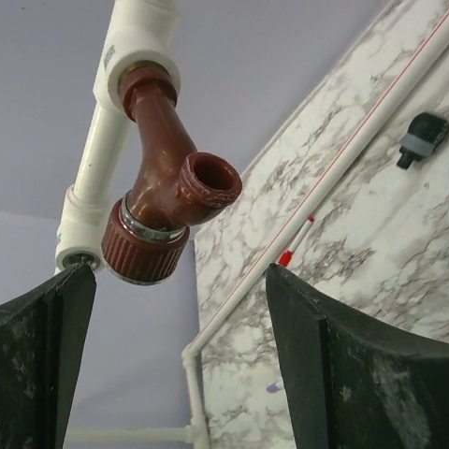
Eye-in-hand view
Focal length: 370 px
<question>If this photo were rotated 90 degrees counterclockwise, would the white fitting near (x=143, y=25) end up nearer the top or bottom?</question>
<answer>Bottom</answer>
<question>Discarding the one that sits lower in the picture, which of the white fitting near (x=143, y=25) or the brown faucet near (x=182, y=187) is kept?</question>
<answer>The white fitting</answer>
<question>If the image is covered over from the top downward, is the white fitting near (x=143, y=25) hidden before the brown faucet near (x=182, y=187)?</question>
<answer>Yes</answer>
<question>Which half of the frame is the better place to drop a tool that must not touch the white fitting near (x=143, y=25), left or right?</question>
<answer>Right</answer>
